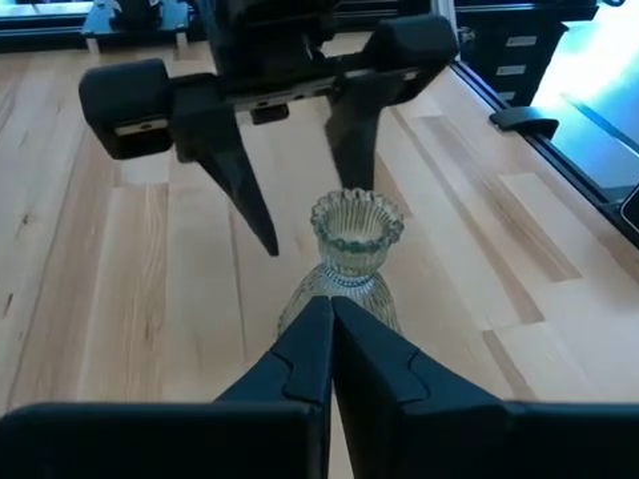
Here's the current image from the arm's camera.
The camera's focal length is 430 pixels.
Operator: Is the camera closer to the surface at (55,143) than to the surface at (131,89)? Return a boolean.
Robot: false
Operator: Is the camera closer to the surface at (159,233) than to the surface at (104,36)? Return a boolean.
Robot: true
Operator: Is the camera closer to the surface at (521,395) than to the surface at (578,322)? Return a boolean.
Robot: true
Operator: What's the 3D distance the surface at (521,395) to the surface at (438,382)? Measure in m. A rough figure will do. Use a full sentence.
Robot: The distance separating the surface at (521,395) and the surface at (438,382) is roughly 0.21 meters.
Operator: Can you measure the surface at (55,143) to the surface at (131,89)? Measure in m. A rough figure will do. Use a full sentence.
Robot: Measured point to point, the surface at (55,143) and the surface at (131,89) are 0.24 meters apart.
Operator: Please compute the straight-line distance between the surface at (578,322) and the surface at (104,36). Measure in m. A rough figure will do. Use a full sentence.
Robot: The distance separating the surface at (578,322) and the surface at (104,36) is roughly 0.58 meters.
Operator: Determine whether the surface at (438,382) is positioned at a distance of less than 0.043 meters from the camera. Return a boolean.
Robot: false
